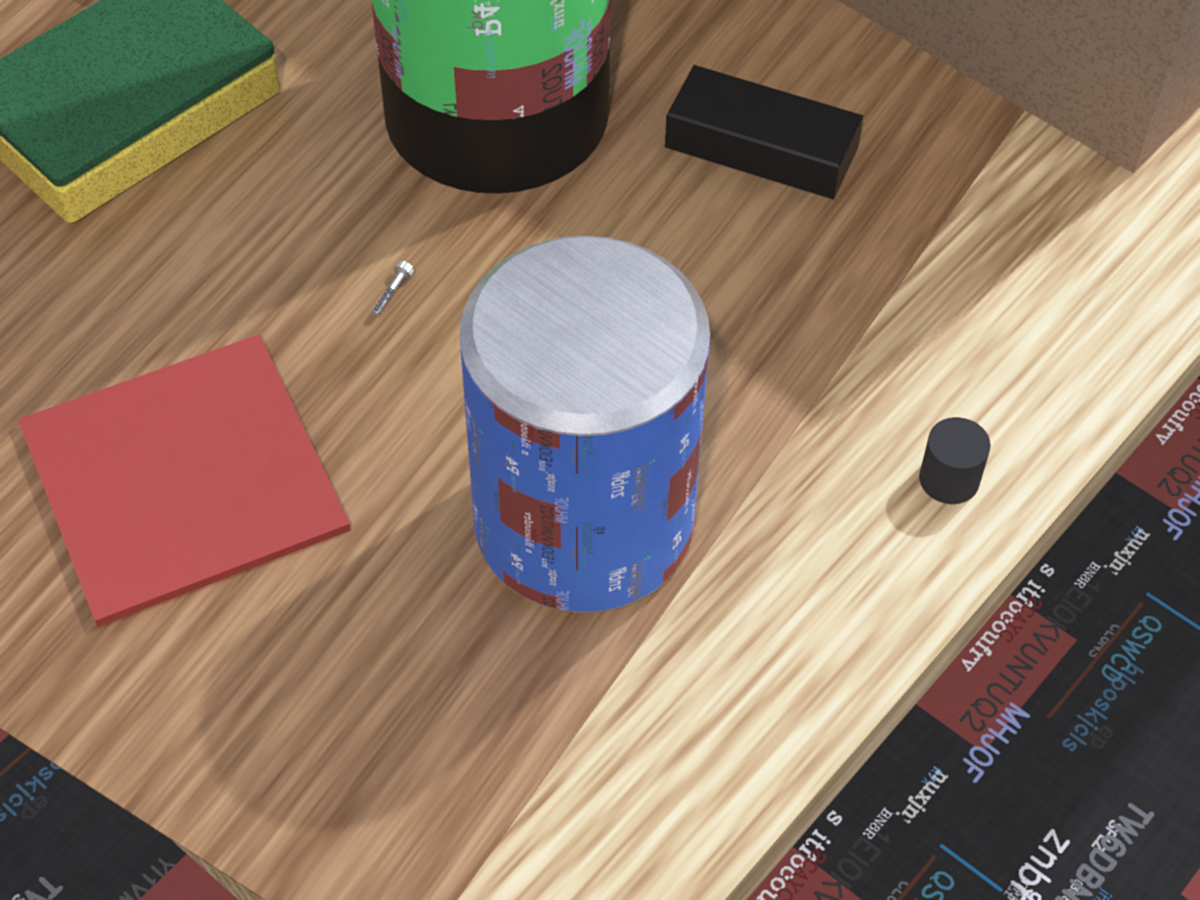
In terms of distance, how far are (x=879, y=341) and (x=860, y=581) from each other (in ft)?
0.334

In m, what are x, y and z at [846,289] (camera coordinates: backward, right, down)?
(-0.752, 0.091, -0.059)

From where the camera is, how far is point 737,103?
30.62 inches

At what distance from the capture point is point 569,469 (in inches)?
23.63

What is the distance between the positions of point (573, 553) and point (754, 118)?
21.8 centimetres

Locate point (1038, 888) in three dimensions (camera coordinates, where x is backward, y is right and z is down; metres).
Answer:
(-1.336, 0.286, 0.286)

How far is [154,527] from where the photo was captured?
2.249 feet

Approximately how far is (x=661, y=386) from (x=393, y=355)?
17.1 cm

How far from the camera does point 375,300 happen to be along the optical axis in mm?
747

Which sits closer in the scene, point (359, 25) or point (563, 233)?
point (563, 233)

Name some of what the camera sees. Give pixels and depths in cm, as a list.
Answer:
- can (584, 420): 58.4 cm
- tile (181, 478): 69.7 cm

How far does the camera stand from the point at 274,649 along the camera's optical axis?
0.664 m

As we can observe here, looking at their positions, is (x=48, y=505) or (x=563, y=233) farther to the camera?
(x=563, y=233)

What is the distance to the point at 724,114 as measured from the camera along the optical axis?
0.775 m

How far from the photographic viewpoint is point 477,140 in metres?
0.753

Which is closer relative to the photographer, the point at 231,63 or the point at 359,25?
the point at 231,63

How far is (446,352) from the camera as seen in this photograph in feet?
2.407

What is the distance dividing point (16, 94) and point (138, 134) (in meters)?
0.051
